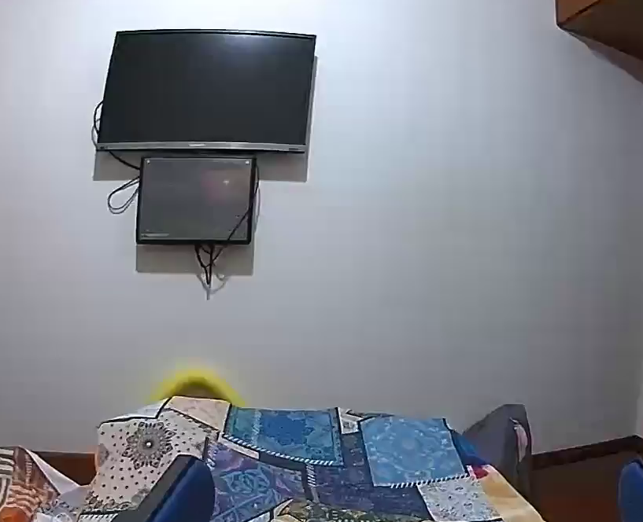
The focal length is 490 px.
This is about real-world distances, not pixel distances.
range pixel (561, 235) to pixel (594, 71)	0.84 m
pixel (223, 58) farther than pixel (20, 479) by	0.66 m
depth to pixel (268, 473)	0.80 m
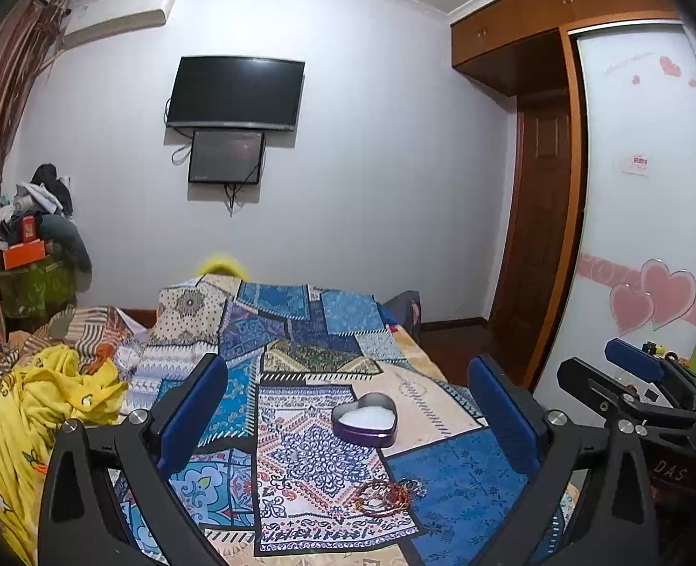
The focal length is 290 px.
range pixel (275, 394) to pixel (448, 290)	1.91 m
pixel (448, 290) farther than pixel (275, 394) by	1.68 m
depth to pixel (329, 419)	0.43 m
